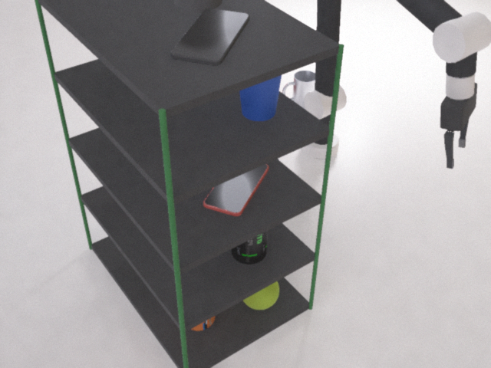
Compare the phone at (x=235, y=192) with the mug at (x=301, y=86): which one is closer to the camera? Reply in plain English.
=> It looks like the phone is nearer.
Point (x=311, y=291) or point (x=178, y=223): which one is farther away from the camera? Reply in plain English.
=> Farther: point (x=311, y=291)
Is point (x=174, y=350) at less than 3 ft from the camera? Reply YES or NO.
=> NO
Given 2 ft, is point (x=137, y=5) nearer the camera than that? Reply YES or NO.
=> NO
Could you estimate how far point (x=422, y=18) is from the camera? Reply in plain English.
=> Close to 3.9 ft.
